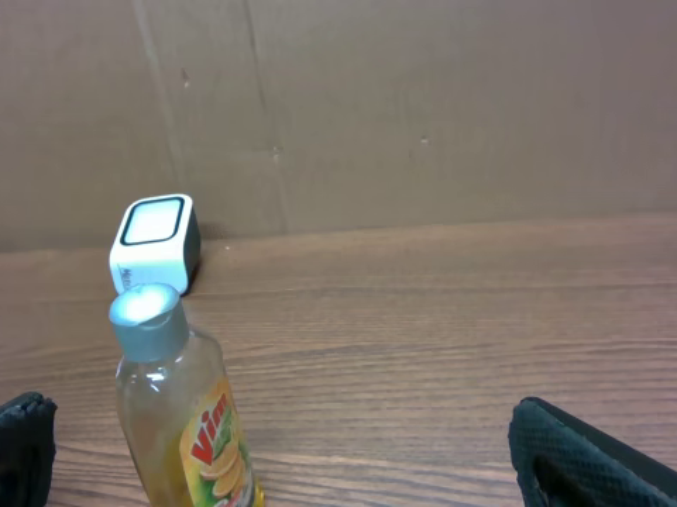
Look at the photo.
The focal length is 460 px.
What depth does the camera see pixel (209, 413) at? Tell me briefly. 8.2 inches or so.
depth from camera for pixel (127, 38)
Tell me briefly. Roughly 21.9 inches from the viewpoint.
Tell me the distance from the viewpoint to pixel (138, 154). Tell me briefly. Approximately 24.8 inches.
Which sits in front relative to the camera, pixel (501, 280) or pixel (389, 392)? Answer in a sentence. It looks like pixel (389, 392) is nearer.
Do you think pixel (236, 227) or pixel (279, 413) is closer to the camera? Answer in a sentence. It looks like pixel (279, 413) is nearer.
